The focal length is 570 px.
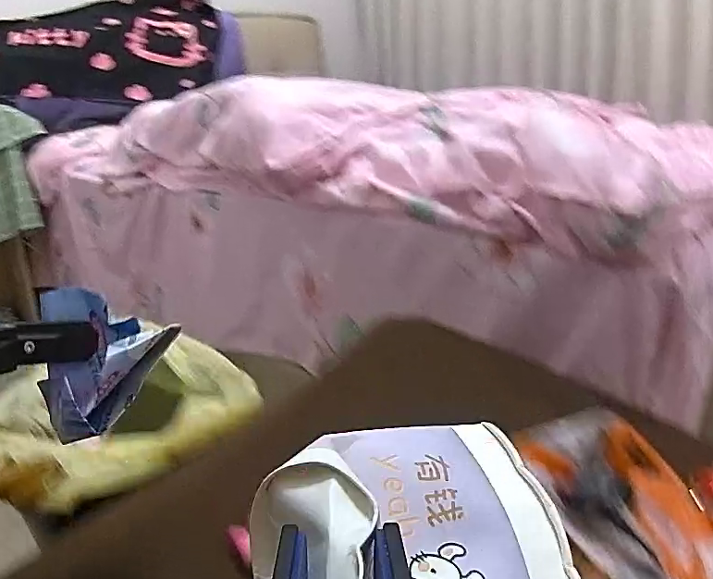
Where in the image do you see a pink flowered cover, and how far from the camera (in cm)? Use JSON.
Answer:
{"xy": [430, 188], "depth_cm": 65.5}

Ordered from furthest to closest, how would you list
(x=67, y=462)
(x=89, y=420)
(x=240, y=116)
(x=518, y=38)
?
(x=518, y=38), (x=240, y=116), (x=67, y=462), (x=89, y=420)

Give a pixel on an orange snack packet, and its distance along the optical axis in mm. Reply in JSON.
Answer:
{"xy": [670, 521], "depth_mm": 268}

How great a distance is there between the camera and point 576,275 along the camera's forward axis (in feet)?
1.77

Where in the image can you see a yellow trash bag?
(116, 442)

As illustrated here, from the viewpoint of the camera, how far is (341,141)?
0.79 m

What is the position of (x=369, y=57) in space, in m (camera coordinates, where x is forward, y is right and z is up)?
(2.844, 0.074, 1.231)

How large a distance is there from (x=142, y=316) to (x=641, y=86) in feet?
6.46

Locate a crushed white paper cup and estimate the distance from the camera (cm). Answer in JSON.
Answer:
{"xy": [430, 521], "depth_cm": 13.7}

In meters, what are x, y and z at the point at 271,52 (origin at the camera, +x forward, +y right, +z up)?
(2.395, -0.364, 1.079)

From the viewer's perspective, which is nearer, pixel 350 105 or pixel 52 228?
pixel 350 105

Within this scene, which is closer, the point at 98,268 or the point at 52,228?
the point at 98,268

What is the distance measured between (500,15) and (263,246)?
6.572 feet

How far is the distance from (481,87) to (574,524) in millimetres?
2502

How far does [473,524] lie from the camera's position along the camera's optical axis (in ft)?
0.45

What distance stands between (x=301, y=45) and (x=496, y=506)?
2.71 m

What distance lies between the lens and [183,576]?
255 mm

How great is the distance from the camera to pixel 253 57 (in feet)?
7.63

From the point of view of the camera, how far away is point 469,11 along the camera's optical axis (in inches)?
93.86

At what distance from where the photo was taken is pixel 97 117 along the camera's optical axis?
1.80 meters

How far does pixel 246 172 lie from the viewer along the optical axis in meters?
0.82
